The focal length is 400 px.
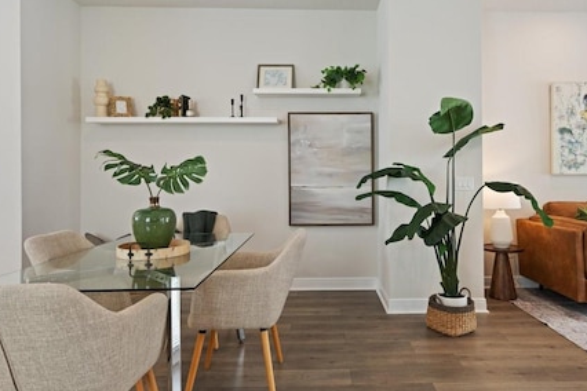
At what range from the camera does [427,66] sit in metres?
3.39

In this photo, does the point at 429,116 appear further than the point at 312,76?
No

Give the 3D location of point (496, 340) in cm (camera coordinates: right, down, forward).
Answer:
(150, 106, 285)

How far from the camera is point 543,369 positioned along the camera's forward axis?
7.81 ft

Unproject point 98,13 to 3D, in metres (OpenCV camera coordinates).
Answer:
(-2.02, -1.92, 4.35)

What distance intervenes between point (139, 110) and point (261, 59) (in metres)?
1.39

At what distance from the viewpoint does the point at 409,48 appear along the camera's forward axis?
3.40 meters

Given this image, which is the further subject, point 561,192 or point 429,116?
point 561,192

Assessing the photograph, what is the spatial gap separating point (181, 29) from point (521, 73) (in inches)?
146

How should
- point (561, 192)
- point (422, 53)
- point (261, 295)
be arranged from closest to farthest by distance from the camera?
point (261, 295) < point (422, 53) < point (561, 192)

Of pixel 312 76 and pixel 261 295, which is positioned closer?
pixel 261 295

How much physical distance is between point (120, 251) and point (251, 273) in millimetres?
711

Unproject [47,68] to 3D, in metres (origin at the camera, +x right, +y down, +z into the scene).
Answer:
(-2.23, -1.18, 3.87)

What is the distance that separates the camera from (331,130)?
13.8 ft

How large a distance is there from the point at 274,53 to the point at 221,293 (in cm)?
299

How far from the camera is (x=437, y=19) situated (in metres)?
3.38

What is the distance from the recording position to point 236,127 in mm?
4314

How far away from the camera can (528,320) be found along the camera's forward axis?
3.21 m

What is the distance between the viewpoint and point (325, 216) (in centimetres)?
424

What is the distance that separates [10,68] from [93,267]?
2.52 m

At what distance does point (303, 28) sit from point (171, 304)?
344 centimetres

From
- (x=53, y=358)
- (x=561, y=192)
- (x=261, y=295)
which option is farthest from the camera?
(x=561, y=192)

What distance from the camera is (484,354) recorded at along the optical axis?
263 centimetres
